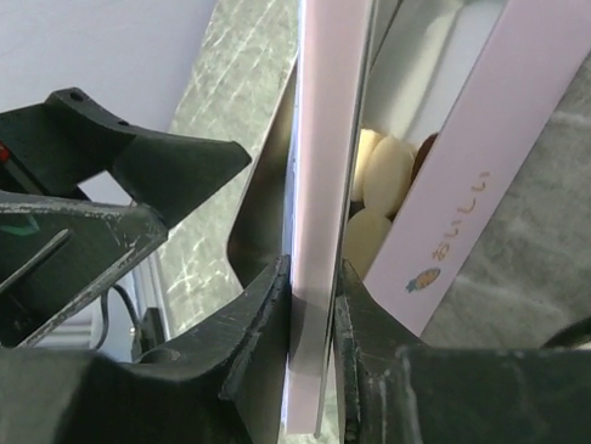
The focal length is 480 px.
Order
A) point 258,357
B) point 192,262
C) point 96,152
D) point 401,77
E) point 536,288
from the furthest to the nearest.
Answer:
point 192,262
point 96,152
point 401,77
point 536,288
point 258,357

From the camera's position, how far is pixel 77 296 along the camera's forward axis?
0.188 meters

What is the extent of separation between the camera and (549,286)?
168mm

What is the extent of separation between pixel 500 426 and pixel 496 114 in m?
0.150

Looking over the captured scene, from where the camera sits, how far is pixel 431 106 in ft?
0.741

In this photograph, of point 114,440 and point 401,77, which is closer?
point 114,440

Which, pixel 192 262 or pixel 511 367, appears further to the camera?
pixel 192 262

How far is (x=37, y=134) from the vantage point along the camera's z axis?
0.262 metres

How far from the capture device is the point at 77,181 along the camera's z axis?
0.263 metres

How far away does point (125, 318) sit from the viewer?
558 millimetres

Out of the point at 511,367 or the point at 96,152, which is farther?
the point at 96,152

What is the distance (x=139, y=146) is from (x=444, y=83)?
0.542 ft

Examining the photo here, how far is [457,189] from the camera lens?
172mm

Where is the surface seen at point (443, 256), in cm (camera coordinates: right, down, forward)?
(6.0, 1.4, 19.0)

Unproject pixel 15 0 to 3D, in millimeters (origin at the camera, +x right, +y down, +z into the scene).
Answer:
(-262, -208, 457)

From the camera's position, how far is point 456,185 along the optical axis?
170 mm

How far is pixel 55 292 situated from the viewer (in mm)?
194

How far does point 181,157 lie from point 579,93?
19.2 cm

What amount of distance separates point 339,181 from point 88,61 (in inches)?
19.82

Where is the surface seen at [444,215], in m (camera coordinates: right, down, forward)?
(0.056, -0.002, 0.177)

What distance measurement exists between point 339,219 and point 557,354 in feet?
0.223

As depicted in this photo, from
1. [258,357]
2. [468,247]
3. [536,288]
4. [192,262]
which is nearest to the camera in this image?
[258,357]

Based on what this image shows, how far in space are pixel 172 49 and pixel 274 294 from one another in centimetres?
48.5
